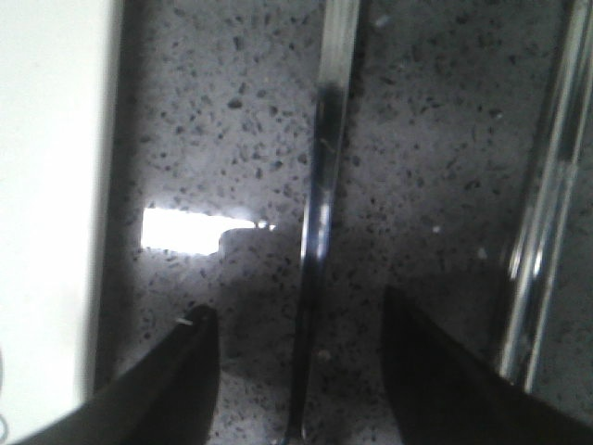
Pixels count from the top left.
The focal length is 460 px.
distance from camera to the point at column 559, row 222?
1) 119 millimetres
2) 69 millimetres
1
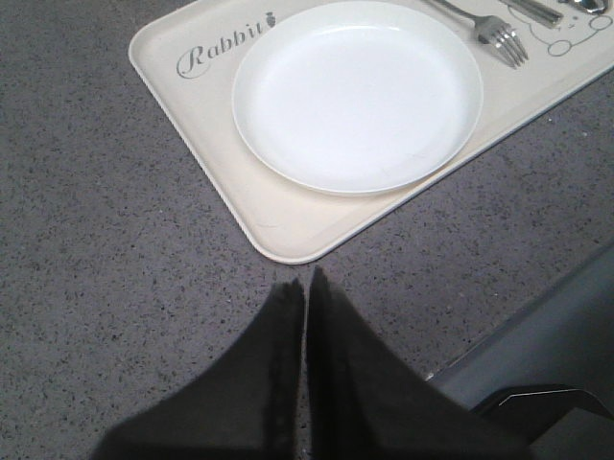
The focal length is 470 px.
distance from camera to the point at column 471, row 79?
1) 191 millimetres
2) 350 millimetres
2
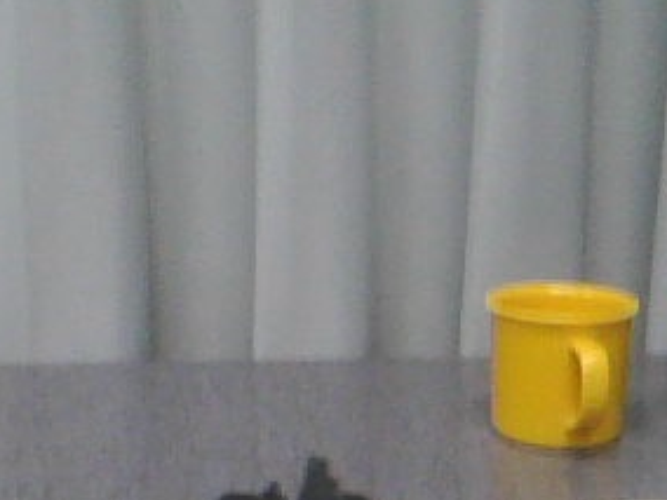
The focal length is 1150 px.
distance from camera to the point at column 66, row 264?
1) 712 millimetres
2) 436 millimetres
1
